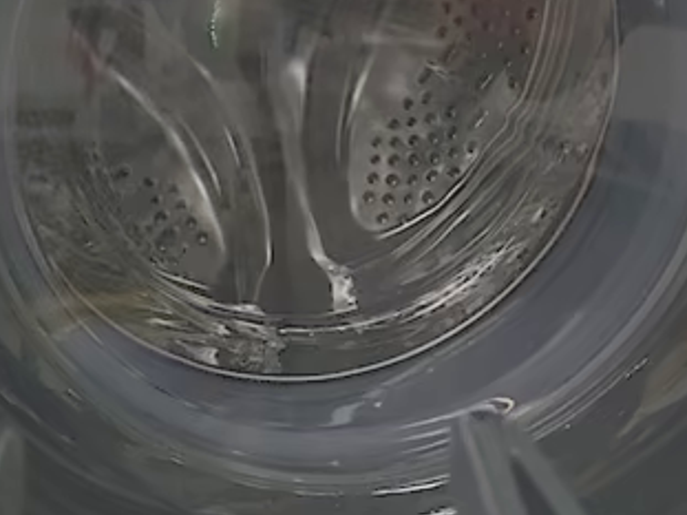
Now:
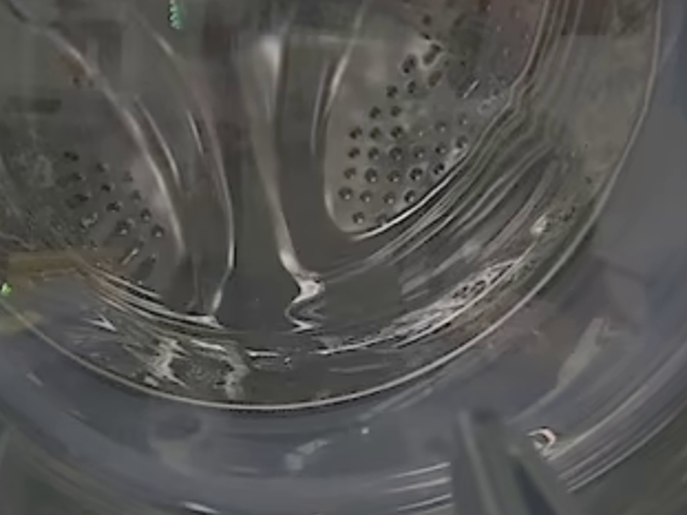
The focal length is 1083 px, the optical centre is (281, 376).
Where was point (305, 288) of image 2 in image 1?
[334, 278]
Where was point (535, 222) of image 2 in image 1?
[524, 216]
